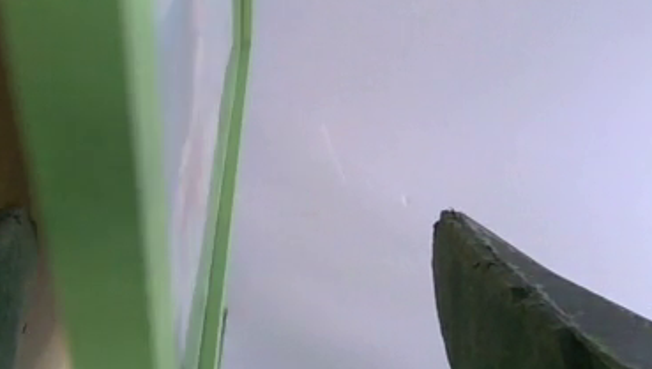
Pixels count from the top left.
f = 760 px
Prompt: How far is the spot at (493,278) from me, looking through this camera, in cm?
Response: 11.5 cm.

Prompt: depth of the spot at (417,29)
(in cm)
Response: 70.4 cm.

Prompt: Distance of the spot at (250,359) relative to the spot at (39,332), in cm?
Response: 50.4 cm.

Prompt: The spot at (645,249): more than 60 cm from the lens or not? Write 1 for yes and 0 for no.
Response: 1

